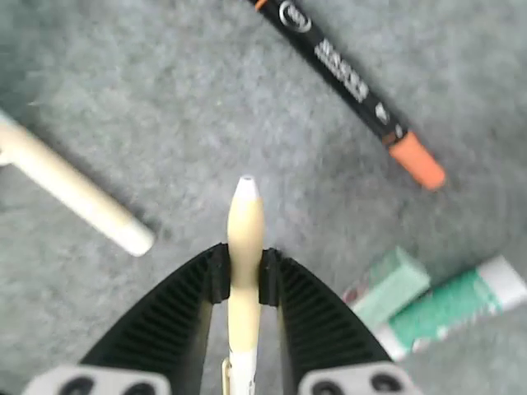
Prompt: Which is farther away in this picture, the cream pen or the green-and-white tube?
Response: The green-and-white tube

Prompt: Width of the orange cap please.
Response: ~10 millimetres

